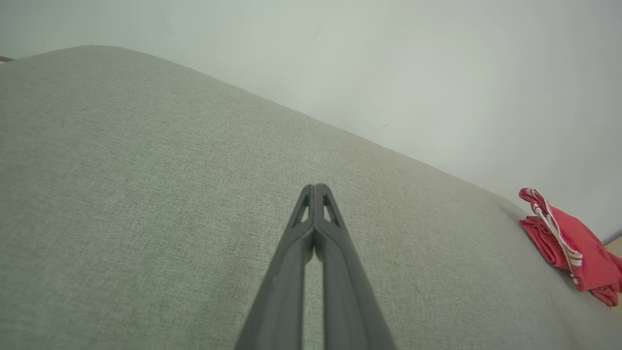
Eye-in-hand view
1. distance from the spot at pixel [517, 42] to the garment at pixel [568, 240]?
42.6 cm
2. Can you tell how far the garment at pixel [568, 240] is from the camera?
37.7 cm
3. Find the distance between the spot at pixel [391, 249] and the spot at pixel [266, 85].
44.7 cm
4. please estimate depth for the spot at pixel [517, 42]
50.2 cm
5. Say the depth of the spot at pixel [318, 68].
52.6 cm
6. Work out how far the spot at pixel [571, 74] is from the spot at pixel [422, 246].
67.2 cm
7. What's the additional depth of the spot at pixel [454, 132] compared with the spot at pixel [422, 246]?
36.8 cm
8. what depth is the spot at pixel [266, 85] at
54.0 cm
